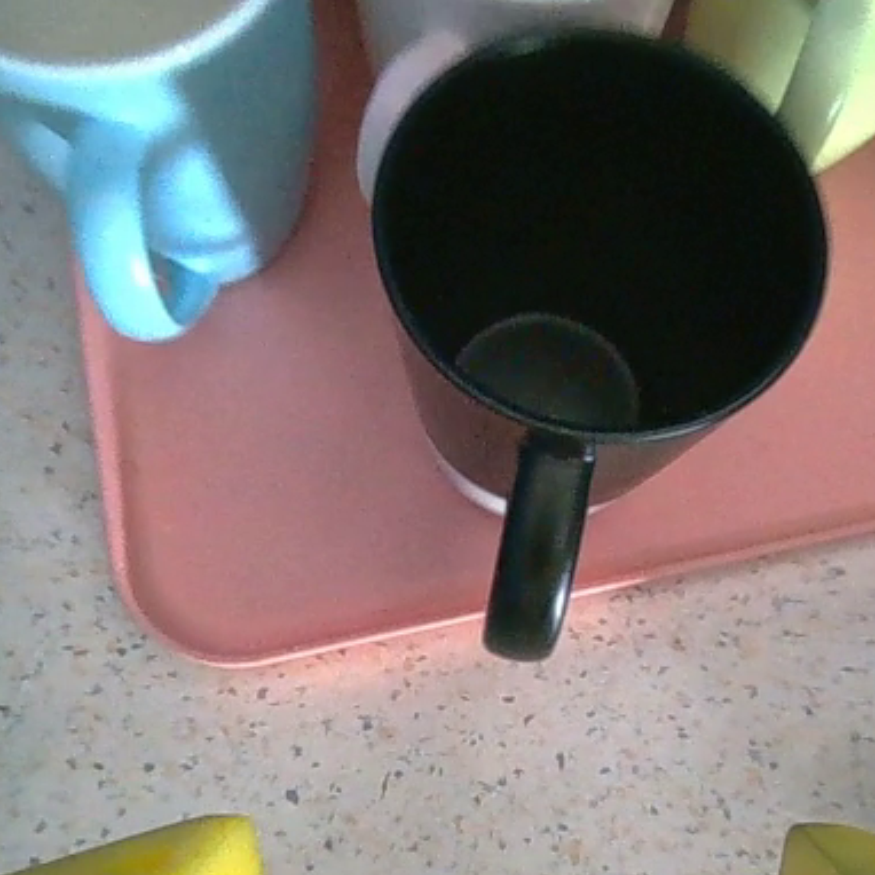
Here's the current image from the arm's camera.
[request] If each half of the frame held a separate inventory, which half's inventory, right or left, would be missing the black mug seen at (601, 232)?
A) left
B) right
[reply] A
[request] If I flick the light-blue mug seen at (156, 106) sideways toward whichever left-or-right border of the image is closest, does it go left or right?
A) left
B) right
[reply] A
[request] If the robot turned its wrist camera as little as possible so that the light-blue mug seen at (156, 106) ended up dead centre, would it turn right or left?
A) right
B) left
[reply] B
